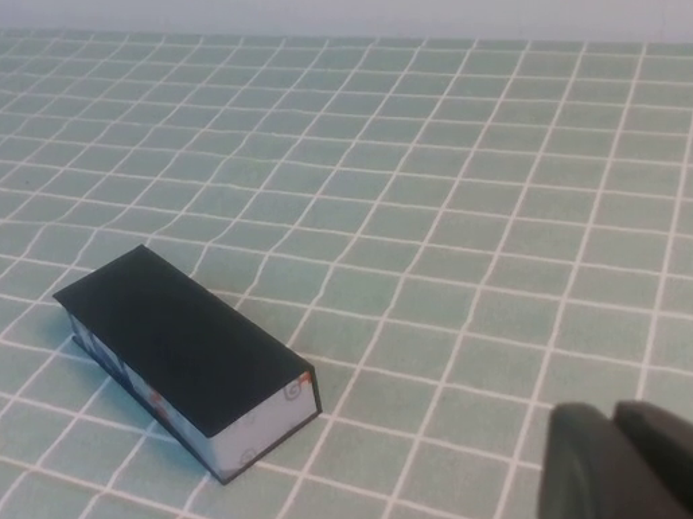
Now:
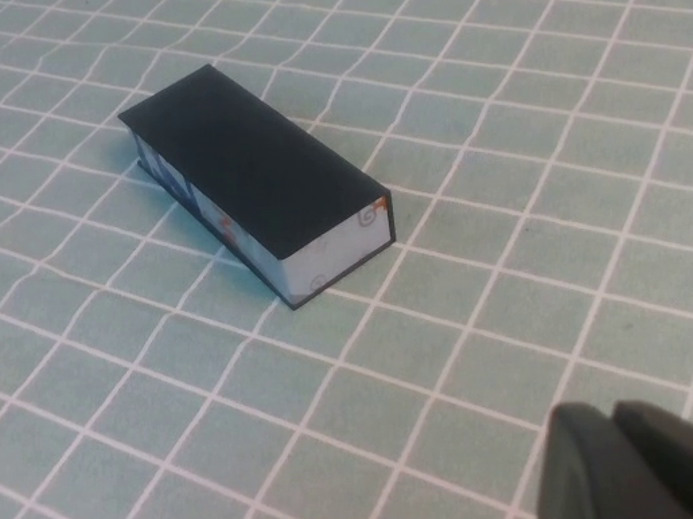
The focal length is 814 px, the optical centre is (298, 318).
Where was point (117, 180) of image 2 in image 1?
[51, 356]
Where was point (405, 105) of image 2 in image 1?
[328, 279]
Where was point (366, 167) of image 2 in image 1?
[292, 339]
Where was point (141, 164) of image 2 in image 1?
[76, 340]
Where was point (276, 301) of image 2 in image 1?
[207, 477]
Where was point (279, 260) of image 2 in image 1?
[207, 438]
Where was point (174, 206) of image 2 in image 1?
[107, 381]
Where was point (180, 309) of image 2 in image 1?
[111, 488]
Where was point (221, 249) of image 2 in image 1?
[152, 423]
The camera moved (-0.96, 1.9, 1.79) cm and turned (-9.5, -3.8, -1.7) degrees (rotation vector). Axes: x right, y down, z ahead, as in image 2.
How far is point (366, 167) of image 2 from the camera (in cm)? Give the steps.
In image 1: (292, 339)
Lens distortion: small
With the camera's turn undone = (292, 339) rotated by (9.5, 3.8, 1.7) degrees = (348, 204)
Parallax in y = 204 - 167 = 37 px
Pixels from centre = 204 - 318 = -114 px
Depth = (focal length * move down - pixels from centre * move ahead) / parallax = (814 * 1.9 - (-114) * 1.79) / 37 = (1546.6 - (-204.06)) / 37 = 1750.66 / 37 = 47.3 cm
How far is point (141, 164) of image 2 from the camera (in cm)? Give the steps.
In image 1: (76, 340)
Lens distortion: small
With the camera's turn undone = (76, 340) rotated by (9.5, 3.8, 1.7) degrees = (133, 199)
Parallax in y = 199 - 164 = 35 px
Pixels from centre = 199 - 318 = -119 px
Depth = (focal length * move down - pixels from centre * move ahead) / parallax = (814 * 1.9 - (-119) * 1.79) / 35 = (1546.6 - (-213.01)) / 35 = 1759.61 / 35 = 50.3 cm
